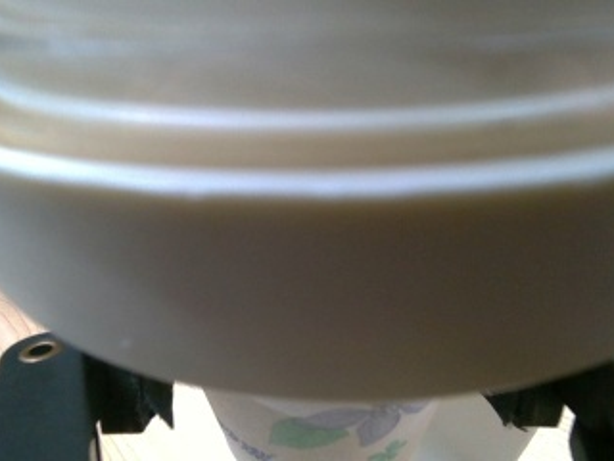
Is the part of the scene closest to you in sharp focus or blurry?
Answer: Blurry
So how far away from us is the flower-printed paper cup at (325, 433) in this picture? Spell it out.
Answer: Eight centimetres
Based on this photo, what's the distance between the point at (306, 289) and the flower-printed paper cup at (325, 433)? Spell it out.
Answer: Four centimetres
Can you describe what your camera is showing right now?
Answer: A blurry, pale rounded object with shiny ridges fills most of the view, with a white cup printed with purple and green flowers below it and dark gripper parts at the lower corners.
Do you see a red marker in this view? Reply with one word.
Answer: No
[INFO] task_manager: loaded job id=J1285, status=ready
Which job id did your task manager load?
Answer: J1285
